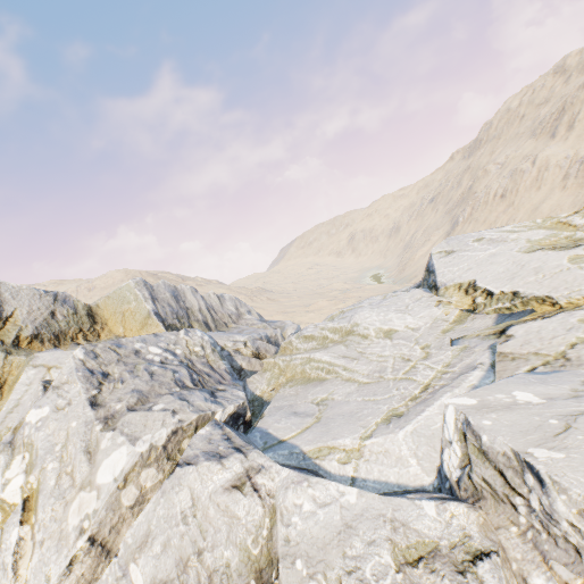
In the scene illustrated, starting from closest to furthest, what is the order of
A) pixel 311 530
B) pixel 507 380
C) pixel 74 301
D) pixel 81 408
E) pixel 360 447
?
1. pixel 311 530
2. pixel 507 380
3. pixel 360 447
4. pixel 81 408
5. pixel 74 301

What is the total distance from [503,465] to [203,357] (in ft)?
37.2

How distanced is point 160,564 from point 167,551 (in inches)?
7.3

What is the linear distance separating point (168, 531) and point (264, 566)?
5.88ft

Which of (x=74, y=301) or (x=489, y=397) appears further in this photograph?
(x=74, y=301)

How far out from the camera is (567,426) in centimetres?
465

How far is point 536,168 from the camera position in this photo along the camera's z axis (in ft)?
208

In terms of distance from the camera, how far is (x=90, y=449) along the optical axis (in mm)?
7319

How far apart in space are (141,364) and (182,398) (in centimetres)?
234

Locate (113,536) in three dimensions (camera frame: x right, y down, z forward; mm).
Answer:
(-3402, 4647, 6616)

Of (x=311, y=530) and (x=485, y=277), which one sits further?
(x=485, y=277)

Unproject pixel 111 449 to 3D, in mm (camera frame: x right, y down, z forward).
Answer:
(-3604, 3150, 6973)

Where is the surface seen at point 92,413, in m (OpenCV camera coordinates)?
(-4.70, 2.86, 8.18)

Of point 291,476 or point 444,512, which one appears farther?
point 291,476

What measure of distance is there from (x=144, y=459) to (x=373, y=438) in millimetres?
4704

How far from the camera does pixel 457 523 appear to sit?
15.3 ft

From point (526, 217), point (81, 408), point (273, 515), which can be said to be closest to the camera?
point (273, 515)

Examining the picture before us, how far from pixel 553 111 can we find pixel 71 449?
332 ft

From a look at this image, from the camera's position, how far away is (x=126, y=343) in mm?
11927

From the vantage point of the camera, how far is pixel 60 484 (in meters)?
6.98

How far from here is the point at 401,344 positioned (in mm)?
11134

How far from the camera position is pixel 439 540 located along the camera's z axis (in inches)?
181

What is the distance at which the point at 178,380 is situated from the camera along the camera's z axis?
10.8 m
